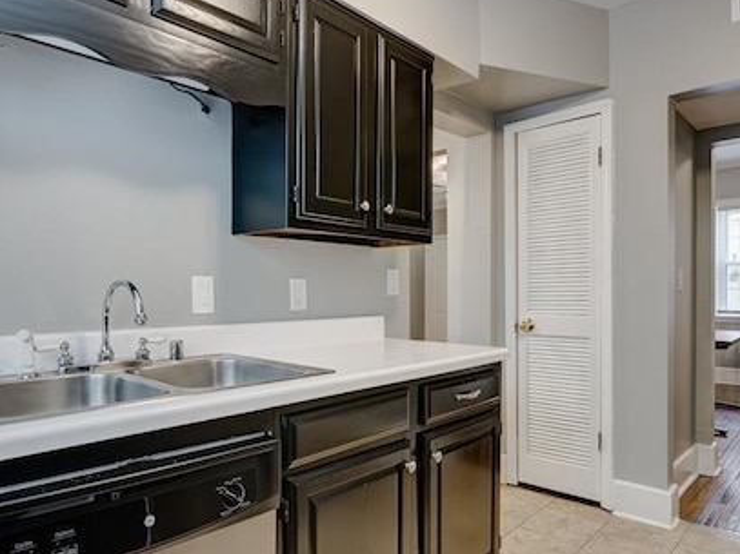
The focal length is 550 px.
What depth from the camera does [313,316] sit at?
90.2 inches

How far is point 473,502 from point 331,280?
105 centimetres

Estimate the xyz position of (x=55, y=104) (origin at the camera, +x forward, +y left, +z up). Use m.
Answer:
(1.54, 0.89, 0.49)

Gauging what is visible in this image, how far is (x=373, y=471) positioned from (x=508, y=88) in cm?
226

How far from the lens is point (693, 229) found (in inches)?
140

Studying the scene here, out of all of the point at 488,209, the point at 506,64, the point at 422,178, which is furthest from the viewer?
the point at 488,209

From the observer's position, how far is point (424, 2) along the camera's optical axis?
231cm

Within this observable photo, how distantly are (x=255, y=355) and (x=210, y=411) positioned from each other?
835 millimetres

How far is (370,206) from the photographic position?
2052 millimetres

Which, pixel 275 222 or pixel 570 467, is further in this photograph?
pixel 570 467

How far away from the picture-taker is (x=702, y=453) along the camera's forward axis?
11.8 feet

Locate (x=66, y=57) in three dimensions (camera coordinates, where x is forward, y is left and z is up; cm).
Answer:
(158, 87, 63)

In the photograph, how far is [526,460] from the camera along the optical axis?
3297 mm

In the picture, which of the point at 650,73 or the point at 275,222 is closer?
the point at 275,222

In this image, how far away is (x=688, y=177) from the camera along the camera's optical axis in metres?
3.48

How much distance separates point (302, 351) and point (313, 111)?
878 millimetres

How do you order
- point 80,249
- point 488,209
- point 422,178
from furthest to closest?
point 488,209 > point 422,178 > point 80,249

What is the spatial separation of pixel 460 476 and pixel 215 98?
1.56 meters

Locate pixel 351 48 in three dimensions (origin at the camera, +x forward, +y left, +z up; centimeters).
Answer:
(197, 7, 80)

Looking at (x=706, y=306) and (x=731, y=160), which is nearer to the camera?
(x=706, y=306)

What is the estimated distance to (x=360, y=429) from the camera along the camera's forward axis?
4.96 ft

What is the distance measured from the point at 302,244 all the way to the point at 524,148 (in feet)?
5.67

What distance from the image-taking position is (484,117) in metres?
3.35
